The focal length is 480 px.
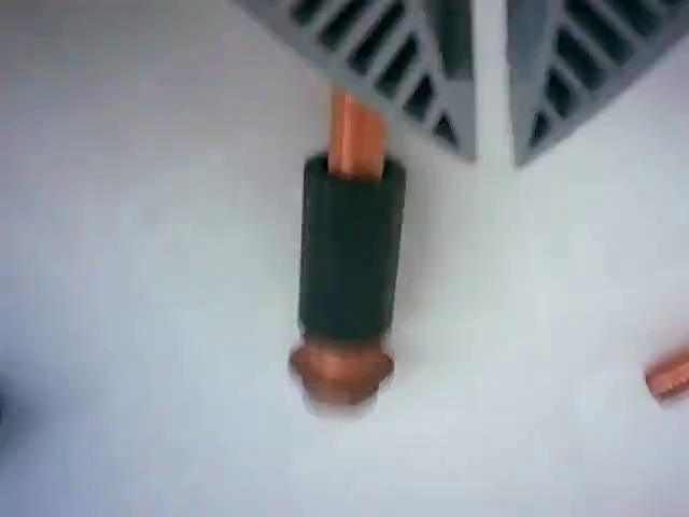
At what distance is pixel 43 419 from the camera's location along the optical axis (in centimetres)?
15.8

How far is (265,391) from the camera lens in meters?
0.16

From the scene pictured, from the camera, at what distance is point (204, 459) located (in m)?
0.15

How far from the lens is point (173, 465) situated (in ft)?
0.50

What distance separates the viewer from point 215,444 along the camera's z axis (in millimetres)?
154

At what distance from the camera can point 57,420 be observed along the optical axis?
0.16 m

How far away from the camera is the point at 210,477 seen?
15.0 cm

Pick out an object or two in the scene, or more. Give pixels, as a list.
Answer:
- assembled bolt (347, 270)

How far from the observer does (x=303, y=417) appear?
0.16 m
